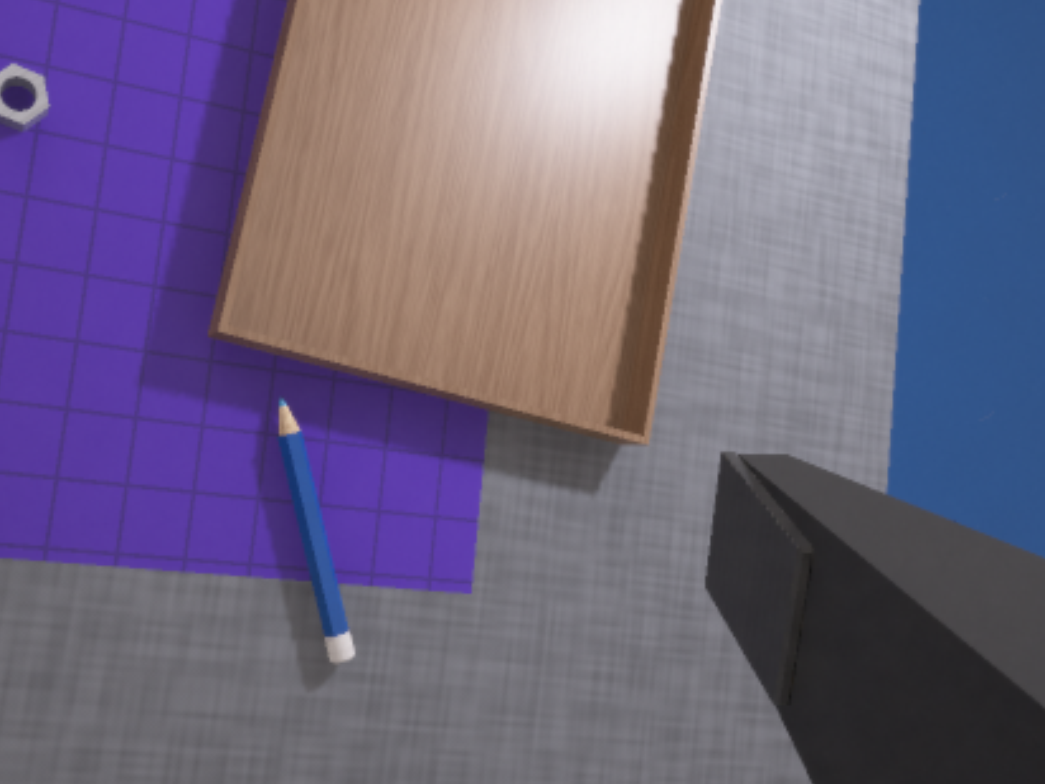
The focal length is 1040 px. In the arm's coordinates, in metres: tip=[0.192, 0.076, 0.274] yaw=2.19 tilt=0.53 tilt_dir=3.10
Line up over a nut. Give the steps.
Nut: pixel (16, 79)
Spot straight below the gripper: (77, 468)
Offset right in the picture: about -0.026 m
Offset up in the picture: about 0.138 m
Picture right, in the arm's axes = (cos(yaw), sin(yaw)) = (cos(2.19), sin(2.19)) = (-0.580, 0.814)
Picture up, in the arm's axes = (-sin(yaw), cos(yaw)) = (-0.814, -0.580)
Move = offset right * picture right + offset up * picture up = -0.026 * (-0.580, 0.814) + 0.138 * (-0.814, -0.580) = (-0.097, -0.101) m
Target = tip + move = (0.192, 0.076) + (-0.097, -0.101) = (0.095, -0.025) m
Length of the move = sqrt((-0.097)^2 + (-0.101)^2) = 0.140 m
Lined up before the move (within 0.02 m)? 0.140 >= 0.02, so no
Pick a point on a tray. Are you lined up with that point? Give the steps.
Tray: pixel (493, 57)
Spot straight below the gripper: (77, 468)
Offset right in the picture: about 0.166 m
Offset up in the picture: about 0.174 m
Picture right, in the arm's axes = (cos(yaw), sin(yaw)) = (cos(2.19), sin(2.19)) = (-0.580, 0.814)
Picture up, in the arm's axes = (-sin(yaw), cos(yaw)) = (-0.814, -0.580)
Move = offset right * picture right + offset up * picture up = 0.166 * (-0.580, 0.814) + 0.174 * (-0.814, -0.580) = (-0.238, 0.034) m
Target = tip + move = (0.192, 0.076) + (-0.238, 0.034) = (-0.046, 0.110) m
Length of the move = sqrt((-0.238)^2 + 0.034^2) = 0.240 m
Lined up (within 0.02 m)? 0.240 >= 0.02, so no
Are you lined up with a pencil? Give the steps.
Pencil: pixel (313, 539)
Spot straight below the gripper: (77, 468)
Offset right in the picture: about 0.086 m
Offset up in the picture: about -0.027 m
Picture right, in the arm's axes = (cos(yaw), sin(yaw)) = (cos(2.19), sin(2.19)) = (-0.580, 0.814)
Picture up, in the arm's axes = (-sin(yaw), cos(yaw)) = (-0.814, -0.580)
Move = offset right * picture right + offset up * picture up = 0.086 * (-0.580, 0.814) + (-0.027) * (-0.814, -0.580) = (-0.028, 0.086) m
Target = tip + move = (0.192, 0.076) + (-0.028, 0.086) = (0.164, 0.162) m
Length of the move = sqrt((-0.028)^2 + 0.086^2) = 0.090 m
Lined up (within 0.02 m)? 0.090 >= 0.02, so no
